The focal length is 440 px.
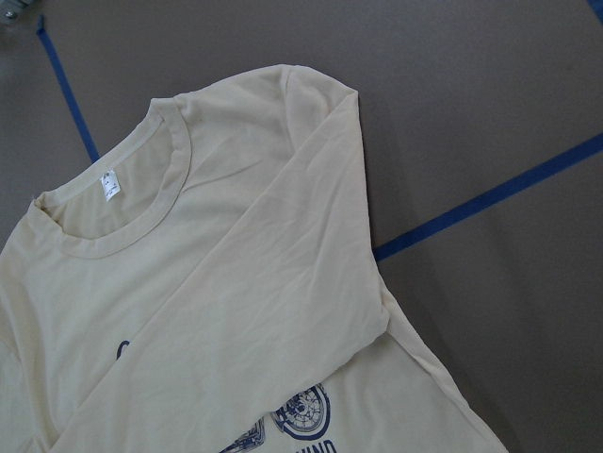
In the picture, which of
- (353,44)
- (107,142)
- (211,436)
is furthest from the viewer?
(107,142)

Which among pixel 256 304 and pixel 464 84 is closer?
pixel 464 84

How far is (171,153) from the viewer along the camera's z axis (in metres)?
0.381

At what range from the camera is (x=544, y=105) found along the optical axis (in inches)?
11.40

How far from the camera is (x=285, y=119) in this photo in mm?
346

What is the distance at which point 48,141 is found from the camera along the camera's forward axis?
1.406ft

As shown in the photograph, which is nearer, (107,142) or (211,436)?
(211,436)

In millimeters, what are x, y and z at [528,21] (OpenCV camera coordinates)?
(152, -138, 293)

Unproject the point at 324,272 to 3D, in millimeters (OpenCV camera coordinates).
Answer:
(16, 34, 317)

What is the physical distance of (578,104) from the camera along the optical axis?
283 mm

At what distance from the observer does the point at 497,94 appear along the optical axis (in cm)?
29.9

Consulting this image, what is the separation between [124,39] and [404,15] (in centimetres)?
25.3

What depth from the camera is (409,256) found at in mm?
316

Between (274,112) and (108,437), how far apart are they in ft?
1.050

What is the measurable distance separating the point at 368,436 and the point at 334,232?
150 millimetres

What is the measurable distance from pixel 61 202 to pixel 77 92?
106mm

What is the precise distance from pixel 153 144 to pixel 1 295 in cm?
22.4

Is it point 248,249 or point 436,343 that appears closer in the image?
point 436,343

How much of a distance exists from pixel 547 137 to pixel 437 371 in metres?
0.174

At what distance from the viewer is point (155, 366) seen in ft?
1.234

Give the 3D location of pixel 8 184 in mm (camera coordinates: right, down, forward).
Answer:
(-302, -42, 445)

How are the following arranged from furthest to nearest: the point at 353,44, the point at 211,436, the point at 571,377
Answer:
the point at 211,436, the point at 353,44, the point at 571,377

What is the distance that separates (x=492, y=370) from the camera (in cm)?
29.6
